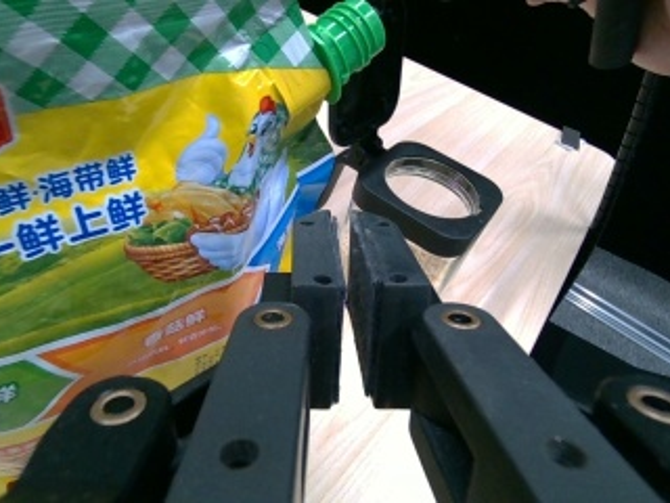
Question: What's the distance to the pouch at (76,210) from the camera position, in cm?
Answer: 9.0 centimeters

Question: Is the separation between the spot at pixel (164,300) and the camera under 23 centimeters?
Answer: yes

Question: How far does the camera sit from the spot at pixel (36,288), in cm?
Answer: 9.1 centimeters

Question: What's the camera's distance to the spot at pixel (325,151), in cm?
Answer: 14.7 centimeters

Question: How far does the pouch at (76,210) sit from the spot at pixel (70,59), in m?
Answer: 0.031 meters

